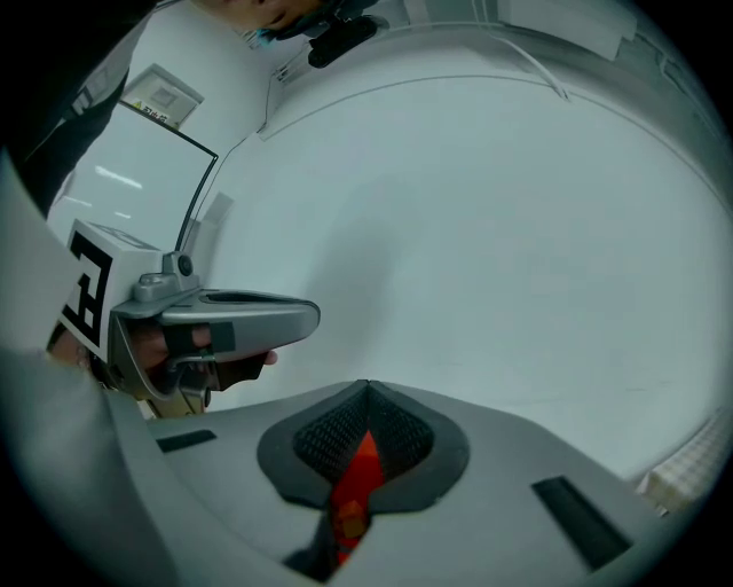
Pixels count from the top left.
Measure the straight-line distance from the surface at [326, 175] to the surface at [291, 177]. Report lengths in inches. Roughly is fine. 8 in
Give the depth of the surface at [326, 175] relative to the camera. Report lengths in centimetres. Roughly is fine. 50 cm
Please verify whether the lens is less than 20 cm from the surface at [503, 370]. Nope
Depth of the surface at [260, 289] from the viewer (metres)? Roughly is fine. 0.52 m
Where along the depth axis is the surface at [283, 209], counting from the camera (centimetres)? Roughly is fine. 55 cm
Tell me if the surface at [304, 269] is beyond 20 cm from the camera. Yep
